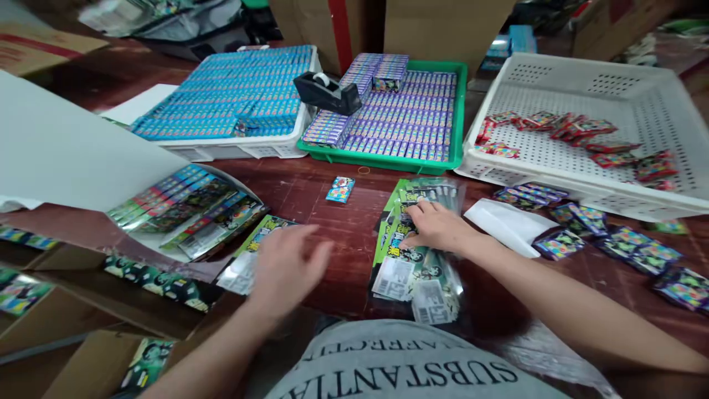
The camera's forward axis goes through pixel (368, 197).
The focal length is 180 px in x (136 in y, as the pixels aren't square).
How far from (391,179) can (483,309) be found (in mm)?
376

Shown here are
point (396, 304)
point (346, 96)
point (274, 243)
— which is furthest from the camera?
point (346, 96)

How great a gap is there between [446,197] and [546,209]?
221 millimetres

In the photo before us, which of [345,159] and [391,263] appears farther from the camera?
[345,159]

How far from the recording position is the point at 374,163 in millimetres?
420

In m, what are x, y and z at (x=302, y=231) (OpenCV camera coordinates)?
(-0.097, 0.066, 0.261)

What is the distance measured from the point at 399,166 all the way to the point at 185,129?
523 mm

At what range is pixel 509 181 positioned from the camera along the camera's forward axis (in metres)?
0.400

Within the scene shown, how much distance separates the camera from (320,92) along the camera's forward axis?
39.9 centimetres

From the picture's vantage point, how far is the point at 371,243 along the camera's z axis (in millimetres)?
372

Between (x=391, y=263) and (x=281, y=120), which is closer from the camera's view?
(x=391, y=263)

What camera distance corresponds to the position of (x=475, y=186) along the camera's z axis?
425mm

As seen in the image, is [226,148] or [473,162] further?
[226,148]

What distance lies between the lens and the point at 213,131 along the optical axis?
1.362ft

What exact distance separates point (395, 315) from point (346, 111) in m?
0.568

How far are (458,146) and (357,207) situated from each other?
290 millimetres

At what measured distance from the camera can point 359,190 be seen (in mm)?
437

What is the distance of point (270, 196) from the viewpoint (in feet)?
1.430

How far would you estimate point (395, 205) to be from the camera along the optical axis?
402 mm

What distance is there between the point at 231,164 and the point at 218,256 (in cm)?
31.7

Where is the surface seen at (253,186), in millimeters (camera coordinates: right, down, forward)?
(-293, -38, 454)

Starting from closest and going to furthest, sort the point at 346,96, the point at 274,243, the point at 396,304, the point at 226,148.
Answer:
the point at 274,243 < the point at 396,304 < the point at 346,96 < the point at 226,148

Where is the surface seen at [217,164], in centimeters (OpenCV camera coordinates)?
(-42.0, -12.4, 49.2)
